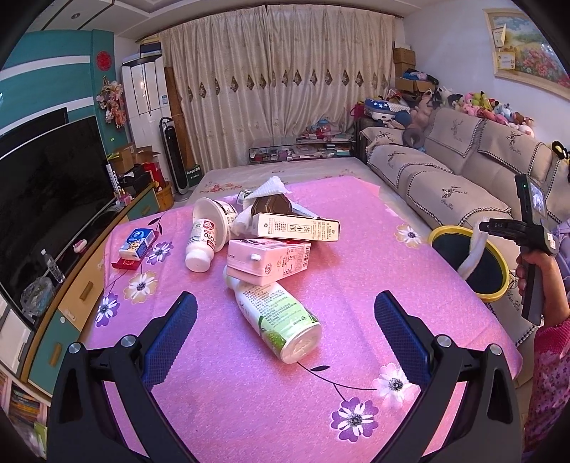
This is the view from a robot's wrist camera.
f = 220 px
> In this picture, how far from the camera is the pink worktop at [356, 256]? In m, please.
0.33
> How far off is point [367, 287] from whoever took this picture? In m, please.
0.28
> please estimate depth for point [379, 273]
In m, please.
0.29
> Find the distance between point [314, 101] and the camera. In m, please.
2.37
